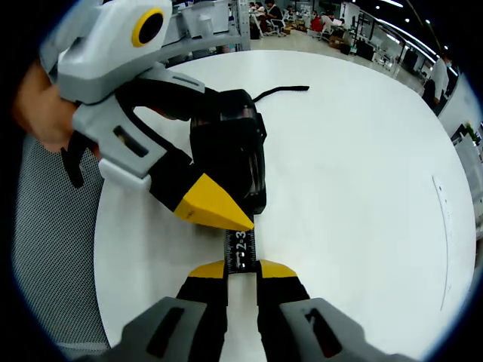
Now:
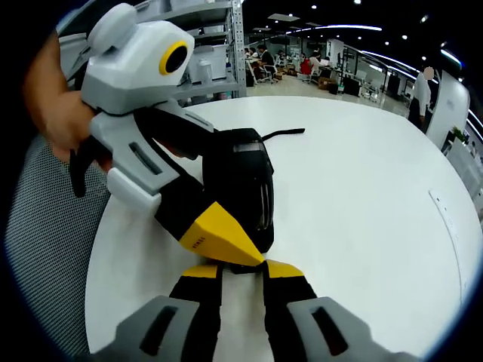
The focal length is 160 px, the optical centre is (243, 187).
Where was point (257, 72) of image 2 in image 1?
[264, 25]
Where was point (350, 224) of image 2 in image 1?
[347, 193]
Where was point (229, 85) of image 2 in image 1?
[232, 38]
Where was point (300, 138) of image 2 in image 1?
[304, 96]
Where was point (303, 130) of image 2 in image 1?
[308, 87]
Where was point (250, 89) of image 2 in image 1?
[256, 41]
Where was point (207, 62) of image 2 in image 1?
[207, 16]
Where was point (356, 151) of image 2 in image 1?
[362, 118]
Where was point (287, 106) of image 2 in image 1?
[292, 62]
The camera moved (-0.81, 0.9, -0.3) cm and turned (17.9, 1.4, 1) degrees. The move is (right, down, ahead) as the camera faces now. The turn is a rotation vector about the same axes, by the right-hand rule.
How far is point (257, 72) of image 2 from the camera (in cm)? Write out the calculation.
Same point in image 1: (264, 25)
Lens distortion: too large to triangulate
Estimated depth ≈ 315.6 cm
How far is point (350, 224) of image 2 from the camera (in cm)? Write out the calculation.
Same point in image 1: (347, 193)
Lens distortion: too large to triangulate
Estimated depth ≈ 13.7 cm
